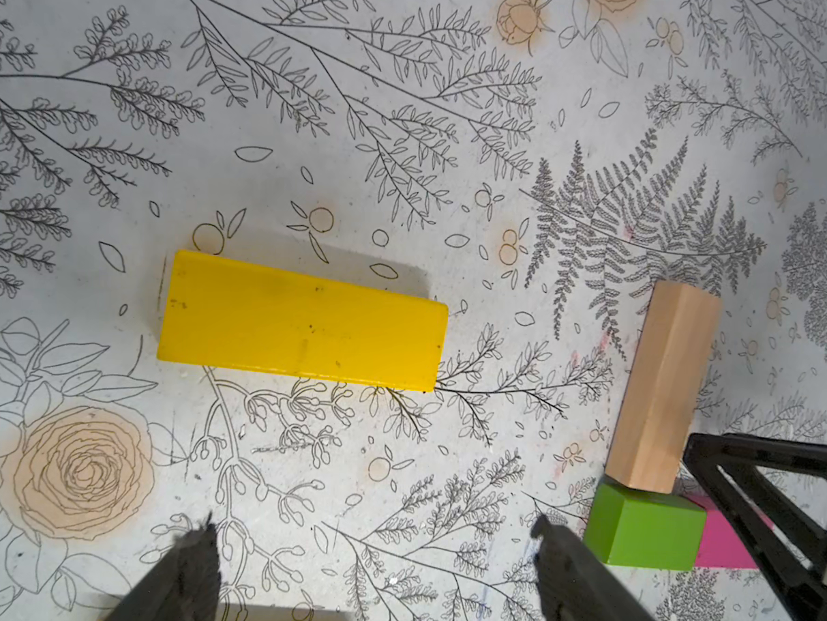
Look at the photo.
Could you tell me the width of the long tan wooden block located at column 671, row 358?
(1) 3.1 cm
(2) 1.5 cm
(1)
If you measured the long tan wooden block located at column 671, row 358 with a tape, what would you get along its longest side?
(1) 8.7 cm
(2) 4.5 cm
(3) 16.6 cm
(1)
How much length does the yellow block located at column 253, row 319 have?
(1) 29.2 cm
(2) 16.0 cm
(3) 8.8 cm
(3)
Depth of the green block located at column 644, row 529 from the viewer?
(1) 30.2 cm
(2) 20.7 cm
(2)
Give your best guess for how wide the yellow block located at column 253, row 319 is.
2.9 cm
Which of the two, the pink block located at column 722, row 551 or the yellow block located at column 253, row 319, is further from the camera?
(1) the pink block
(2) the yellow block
(1)
